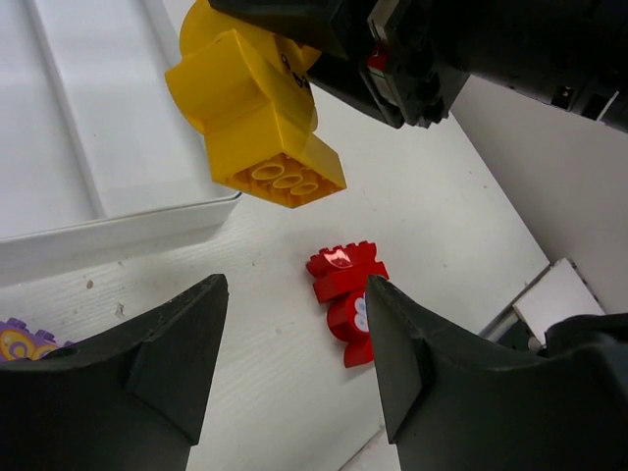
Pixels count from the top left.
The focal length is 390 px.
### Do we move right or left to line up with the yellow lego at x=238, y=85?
The yellow lego at x=238, y=85? left.

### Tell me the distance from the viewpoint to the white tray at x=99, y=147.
Maybe 29.9 cm.

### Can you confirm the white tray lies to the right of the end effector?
No.

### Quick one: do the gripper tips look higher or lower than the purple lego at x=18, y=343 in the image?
In the image, the gripper tips appear higher than the purple lego at x=18, y=343.

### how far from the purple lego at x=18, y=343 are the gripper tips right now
17.0 cm, roughly.

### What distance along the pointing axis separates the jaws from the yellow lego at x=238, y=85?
4.1 cm from the fingertips.

